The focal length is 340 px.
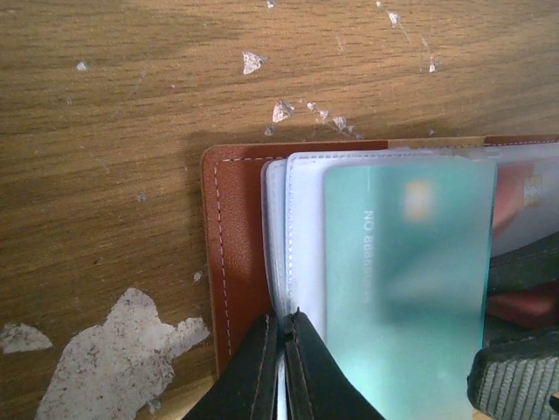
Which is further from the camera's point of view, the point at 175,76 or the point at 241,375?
the point at 175,76

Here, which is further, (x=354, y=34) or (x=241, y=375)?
(x=354, y=34)

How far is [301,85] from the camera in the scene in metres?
0.098

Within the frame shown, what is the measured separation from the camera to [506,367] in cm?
7.5

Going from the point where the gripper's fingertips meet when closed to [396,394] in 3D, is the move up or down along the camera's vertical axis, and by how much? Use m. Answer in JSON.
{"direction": "down", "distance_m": 0.023}

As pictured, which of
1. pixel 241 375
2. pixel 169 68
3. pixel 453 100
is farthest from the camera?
pixel 453 100

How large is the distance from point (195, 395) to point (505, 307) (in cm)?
10.5

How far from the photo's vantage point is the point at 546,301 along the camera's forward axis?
0.361ft

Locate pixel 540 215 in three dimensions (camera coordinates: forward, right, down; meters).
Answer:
(0.127, 0.098, 0.001)

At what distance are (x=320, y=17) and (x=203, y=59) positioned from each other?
0.122 feet

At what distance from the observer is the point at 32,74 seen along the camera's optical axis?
7.3 centimetres

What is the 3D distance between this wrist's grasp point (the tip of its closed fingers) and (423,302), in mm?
45

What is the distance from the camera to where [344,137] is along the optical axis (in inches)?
4.14

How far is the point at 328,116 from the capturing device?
102 millimetres

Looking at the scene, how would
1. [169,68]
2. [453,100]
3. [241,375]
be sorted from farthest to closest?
[453,100] > [169,68] > [241,375]

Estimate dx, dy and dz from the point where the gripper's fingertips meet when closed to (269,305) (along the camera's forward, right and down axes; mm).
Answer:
(1, -3, -8)

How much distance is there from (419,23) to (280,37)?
51 millimetres

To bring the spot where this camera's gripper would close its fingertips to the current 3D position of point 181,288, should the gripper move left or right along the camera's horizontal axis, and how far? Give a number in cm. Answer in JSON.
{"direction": "left", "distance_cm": 2.6}

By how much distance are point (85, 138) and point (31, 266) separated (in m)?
0.031

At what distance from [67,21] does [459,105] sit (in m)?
0.122

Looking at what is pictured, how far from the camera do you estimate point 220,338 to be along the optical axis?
0.306 feet

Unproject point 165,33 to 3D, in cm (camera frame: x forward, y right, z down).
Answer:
(8.3, -2.7, -4.4)

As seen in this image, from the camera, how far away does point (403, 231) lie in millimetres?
99

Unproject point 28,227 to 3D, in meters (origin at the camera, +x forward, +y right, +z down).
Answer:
(0.076, -0.056, 0.003)

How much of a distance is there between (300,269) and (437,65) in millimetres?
85

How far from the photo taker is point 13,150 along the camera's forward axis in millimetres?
73
